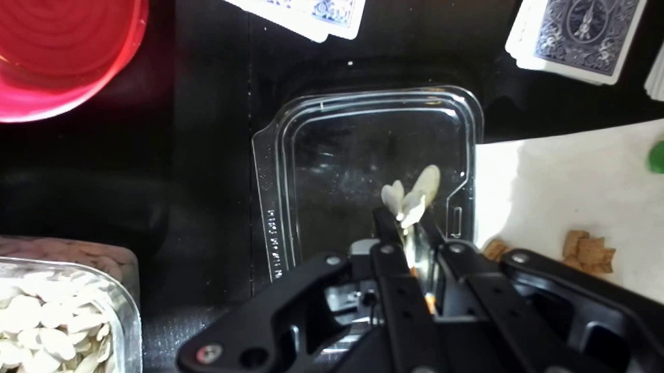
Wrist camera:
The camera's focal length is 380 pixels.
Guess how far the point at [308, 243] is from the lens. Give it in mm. Estimated at 250 mm.
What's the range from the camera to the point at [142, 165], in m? 0.225 m from the camera.
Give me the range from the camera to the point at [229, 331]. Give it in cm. About 8.9 cm from the camera.
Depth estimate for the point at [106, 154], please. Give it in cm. Approximately 22.1 cm.
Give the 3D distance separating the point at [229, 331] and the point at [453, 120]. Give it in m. approx 0.188 m
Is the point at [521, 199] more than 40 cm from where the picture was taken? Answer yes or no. No
